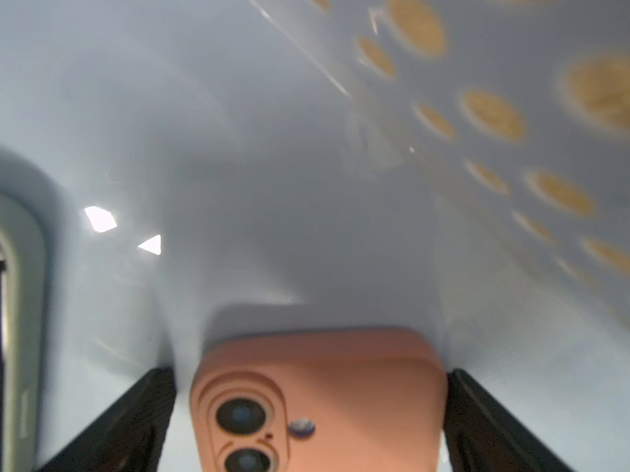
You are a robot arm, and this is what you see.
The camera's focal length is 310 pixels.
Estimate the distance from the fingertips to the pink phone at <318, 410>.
0.011 meters

